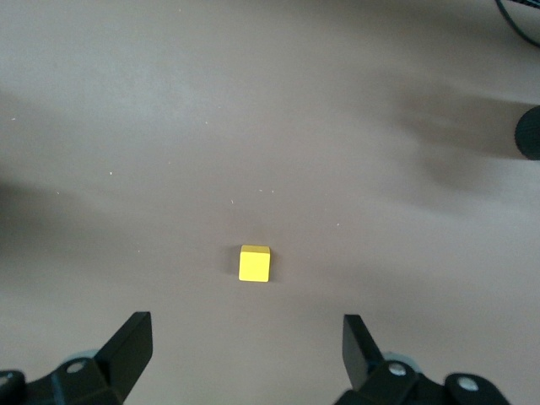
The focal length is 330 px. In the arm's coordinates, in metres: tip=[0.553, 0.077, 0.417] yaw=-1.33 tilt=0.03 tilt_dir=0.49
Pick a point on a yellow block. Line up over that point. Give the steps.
Yellow block: at (254, 256)
Spot straight below the gripper: (265, 216)
Gap right in the picture ≈ -0.019 m
Gap up in the picture ≈ -0.062 m
Picture right, in the arm's axes = (cos(yaw), sin(yaw)) = (cos(-1.33), sin(-1.33)) = (0.238, -0.971)
Picture up, in the arm's axes = (-sin(yaw), cos(yaw)) = (0.971, 0.238)
Move = gap right × picture right + gap up × picture up = -0.019 × (0.238, -0.971) + (-0.062) × (0.971, 0.238) = (-0.065, 0.004) m
Goal = tip + move = (0.553, 0.077) + (-0.065, 0.004) = (0.488, 0.081) m
Length of the move = √((-0.065)² + 0.004²) = 0.065 m
Already lined up (within 0.02 m)? 0.065 ≥ 0.02, so no
